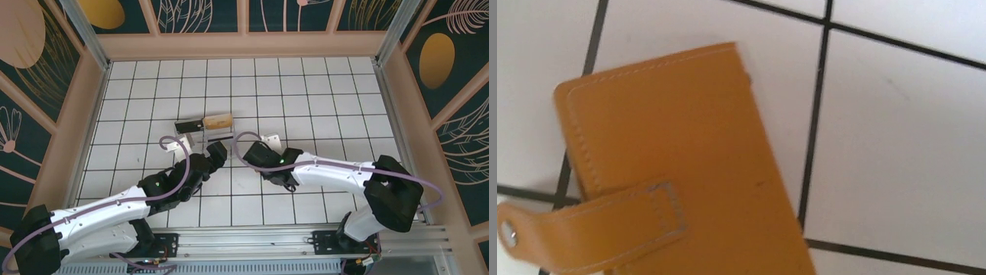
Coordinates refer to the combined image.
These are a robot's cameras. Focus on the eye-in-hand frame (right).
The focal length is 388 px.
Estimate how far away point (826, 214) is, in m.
0.167
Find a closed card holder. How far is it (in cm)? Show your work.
Position in the image: (677, 154)
Endpoints: (525, 261), (779, 174)
Size in pixels = sqrt((779 - 525)^2 + (261 - 174)^2) = 268 px
Physical size: about 9.9 cm
Distance from the camera = focal length * physical size / size in pixels = 388 * 9.9 / 268 = 14.3 cm
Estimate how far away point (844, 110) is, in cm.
17.4
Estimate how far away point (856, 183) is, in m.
0.172
